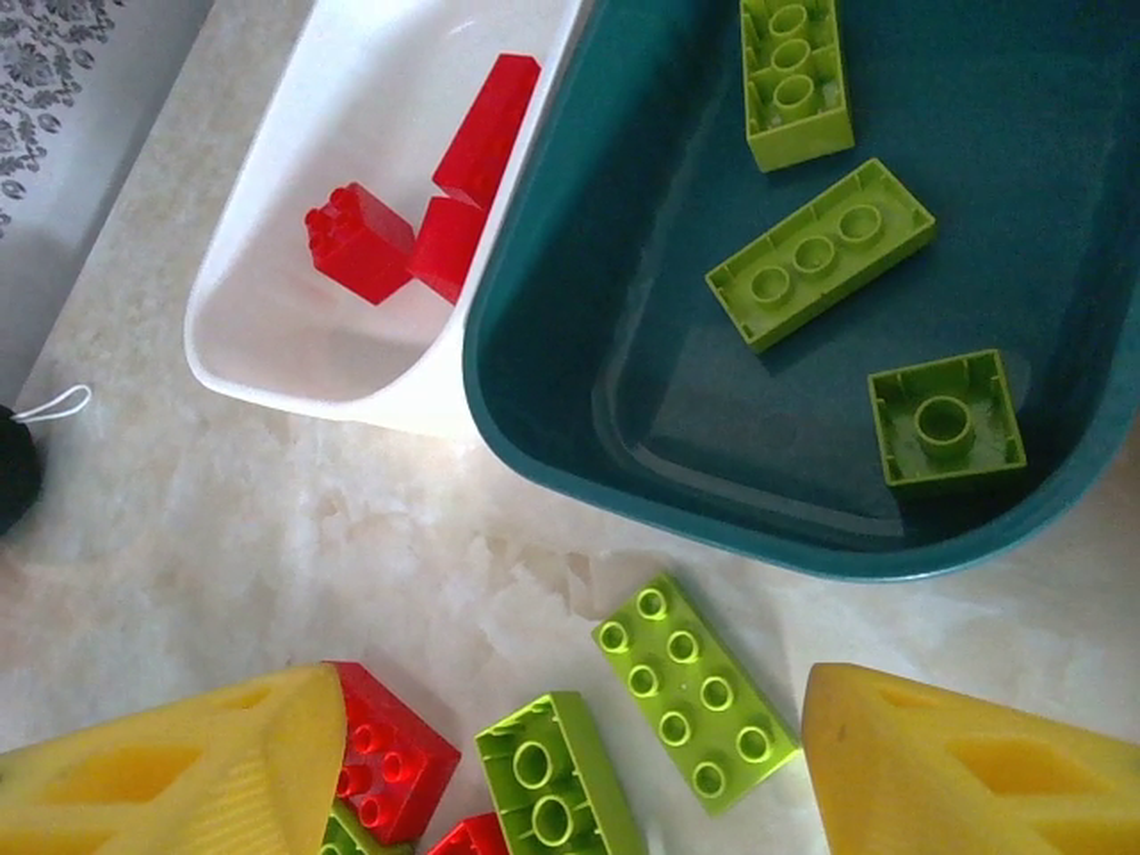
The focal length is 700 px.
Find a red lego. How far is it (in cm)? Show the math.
Position in the image: (362, 241)
Edges: (315, 209), (407, 280)
Size in pixels = sqrt((407 - 315)^2 + (280 - 209)^2) = 116 px
Physical size ≈ 5.0 cm
Depth = focal length * physical size / size in pixels = 700 * 5.0 / 116 = 30.2 cm
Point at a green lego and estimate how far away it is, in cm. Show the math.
Position in the image: (556, 791)
Edges: (500, 814), (611, 767)
Size in pixels = sqrt((611 - 500)^2 + (814 - 767)^2) = 121 px
Physical size ≈ 3.6 cm
Depth = focal length * physical size / size in pixels = 700 * 3.6 / 121 = 20.8 cm
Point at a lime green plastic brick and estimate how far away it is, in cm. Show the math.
Position in the image: (718, 729)
Edges: (624, 607), (758, 783)
Size in pixels = sqrt((758 - 624)^2 + (783 - 607)^2) = 221 px
Physical size ≈ 6.1 cm
Depth = focal length * physical size / size in pixels = 700 * 6.1 / 221 = 19.3 cm
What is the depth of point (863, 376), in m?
0.213
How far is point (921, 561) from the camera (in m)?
0.133
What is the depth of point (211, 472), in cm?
36.7
